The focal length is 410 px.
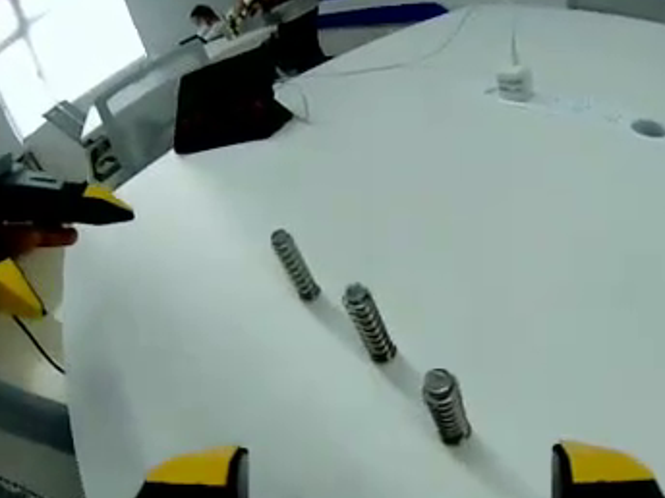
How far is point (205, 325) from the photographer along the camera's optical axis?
31.4 cm

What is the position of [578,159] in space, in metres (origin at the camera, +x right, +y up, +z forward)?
(0.217, 0.084, 0.309)

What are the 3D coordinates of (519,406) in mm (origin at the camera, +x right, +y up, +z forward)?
(93, -81, 180)

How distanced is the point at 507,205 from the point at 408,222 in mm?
80

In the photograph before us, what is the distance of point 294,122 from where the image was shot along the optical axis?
58.8 cm

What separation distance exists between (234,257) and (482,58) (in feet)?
1.644

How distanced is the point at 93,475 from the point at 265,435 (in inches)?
6.23

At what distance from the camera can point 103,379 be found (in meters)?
0.311

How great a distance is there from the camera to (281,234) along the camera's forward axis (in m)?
0.265

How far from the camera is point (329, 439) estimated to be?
206 millimetres

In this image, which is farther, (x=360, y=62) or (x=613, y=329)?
(x=360, y=62)

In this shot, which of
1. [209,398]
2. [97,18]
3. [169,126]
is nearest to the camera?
[209,398]

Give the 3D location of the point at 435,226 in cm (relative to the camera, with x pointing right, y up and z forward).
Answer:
(7.9, 1.7, 30.6)

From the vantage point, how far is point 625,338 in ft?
0.588

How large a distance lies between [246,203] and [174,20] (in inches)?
173.07

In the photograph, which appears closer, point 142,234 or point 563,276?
point 563,276

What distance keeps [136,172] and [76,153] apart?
329.6 cm

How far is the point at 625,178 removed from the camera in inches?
10.62

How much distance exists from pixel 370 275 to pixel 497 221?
105 millimetres

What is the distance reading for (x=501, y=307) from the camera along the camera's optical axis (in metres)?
0.229

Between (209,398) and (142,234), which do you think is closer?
(209,398)

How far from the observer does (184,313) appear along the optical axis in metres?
0.336

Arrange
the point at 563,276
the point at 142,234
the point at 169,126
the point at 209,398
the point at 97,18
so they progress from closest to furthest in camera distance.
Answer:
the point at 563,276, the point at 209,398, the point at 142,234, the point at 169,126, the point at 97,18
